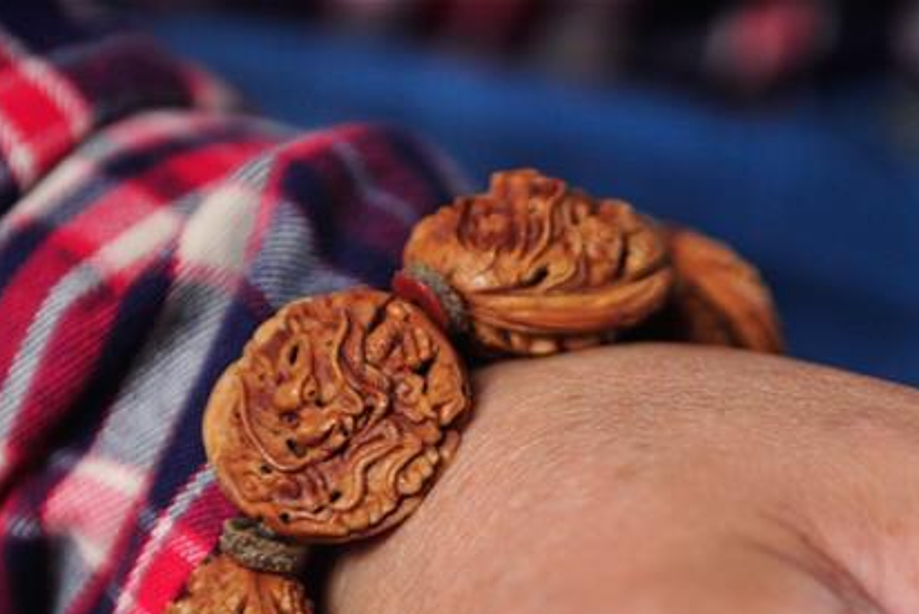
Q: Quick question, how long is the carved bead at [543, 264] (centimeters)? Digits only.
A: 2.5
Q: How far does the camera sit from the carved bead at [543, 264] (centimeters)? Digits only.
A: 25.4
